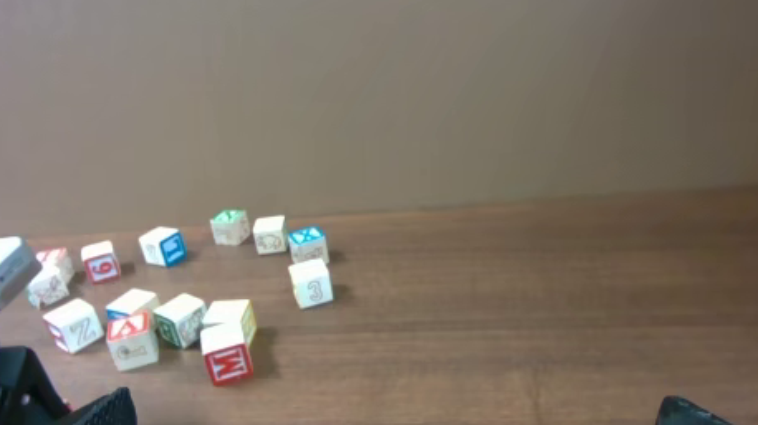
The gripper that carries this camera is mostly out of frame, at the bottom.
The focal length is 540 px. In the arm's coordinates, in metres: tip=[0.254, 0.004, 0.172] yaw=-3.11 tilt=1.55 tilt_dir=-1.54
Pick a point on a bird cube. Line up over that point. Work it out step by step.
Bird cube: pixel (131, 341)
Going straight down, the gripper lands: below the picture
Error right in the picture ≈ -0.214 m
Error up in the picture ≈ 0.253 m
Picture right, in the arm's axes = (cos(yaw), sin(yaw)) = (cos(-3.11), sin(-3.11)) = (-1.000, -0.032)
Picture up, in the arm's axes = (-sin(yaw), cos(yaw)) = (0.032, -1.000)
Move = error right × picture right + error up × picture up = -0.214 × (-1.000, -0.032) + 0.253 × (0.032, -1.000) = (0.222, -0.246) m
Goal = tip + move = (0.254, 0.004) + (0.222, -0.246) = (0.476, -0.242) m
Length of the move = √(0.222² + (-0.246)²) = 0.331 m
Lined up before moving (within 0.02 m)? 0.331 ≥ 0.02, so no
